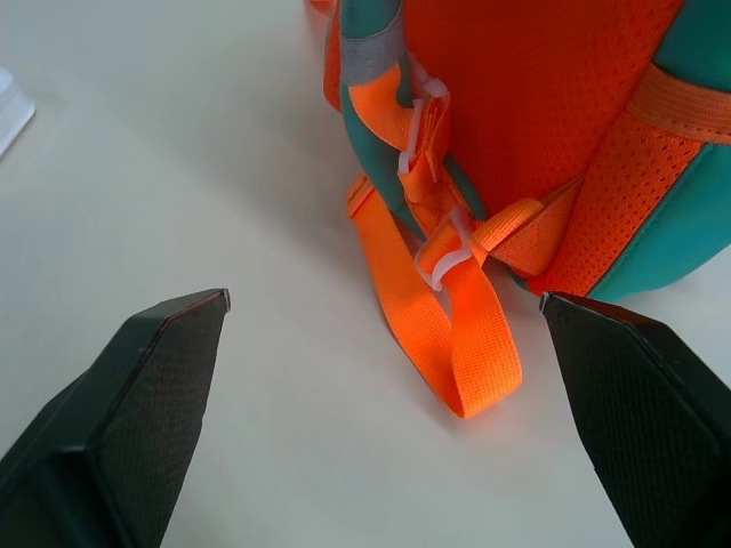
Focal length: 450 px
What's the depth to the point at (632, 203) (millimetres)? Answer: 132 mm.
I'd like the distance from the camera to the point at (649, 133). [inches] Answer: Maybe 4.6 in.
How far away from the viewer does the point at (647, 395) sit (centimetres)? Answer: About 6.6 cm.
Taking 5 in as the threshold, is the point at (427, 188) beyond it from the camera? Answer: yes
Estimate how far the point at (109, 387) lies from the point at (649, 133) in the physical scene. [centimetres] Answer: ~13.6 cm
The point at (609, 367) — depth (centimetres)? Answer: I'd estimate 7.6 cm.
